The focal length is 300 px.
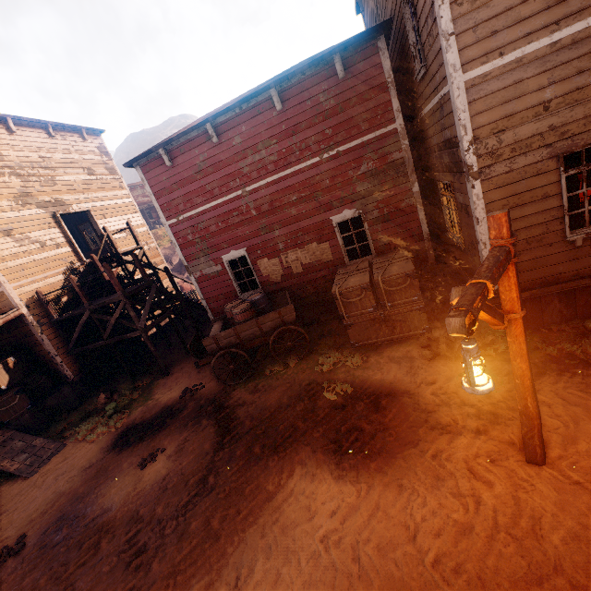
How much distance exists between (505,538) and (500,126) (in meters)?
5.93

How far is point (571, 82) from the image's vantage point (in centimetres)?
458

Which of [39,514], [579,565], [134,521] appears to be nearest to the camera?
[579,565]

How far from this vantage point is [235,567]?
13.4ft

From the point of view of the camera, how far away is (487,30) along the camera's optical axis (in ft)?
15.0

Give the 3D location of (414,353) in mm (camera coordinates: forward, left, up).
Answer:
(6973, -2800, -1362)

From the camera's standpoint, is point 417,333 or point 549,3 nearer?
point 549,3

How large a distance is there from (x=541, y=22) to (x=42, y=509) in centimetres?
1306

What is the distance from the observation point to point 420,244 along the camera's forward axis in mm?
8703

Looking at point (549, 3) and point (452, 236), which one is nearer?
point (549, 3)

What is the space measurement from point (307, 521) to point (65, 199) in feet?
51.3

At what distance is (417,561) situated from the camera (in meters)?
3.41

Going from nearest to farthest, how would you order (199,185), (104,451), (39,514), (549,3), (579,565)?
(579,565), (549,3), (39,514), (104,451), (199,185)

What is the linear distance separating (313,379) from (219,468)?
2.87m

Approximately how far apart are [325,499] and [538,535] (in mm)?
2581

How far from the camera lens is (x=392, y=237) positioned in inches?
347

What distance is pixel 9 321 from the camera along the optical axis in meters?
11.0

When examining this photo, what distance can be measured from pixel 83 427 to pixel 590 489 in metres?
11.8

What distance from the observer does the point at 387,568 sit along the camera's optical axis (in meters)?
3.46

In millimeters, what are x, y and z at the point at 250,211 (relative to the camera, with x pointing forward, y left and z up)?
(9445, 1432, 2701)

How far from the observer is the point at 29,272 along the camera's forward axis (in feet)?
36.5

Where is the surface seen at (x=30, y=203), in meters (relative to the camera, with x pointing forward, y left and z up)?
(11.81, 10.58, 3.67)
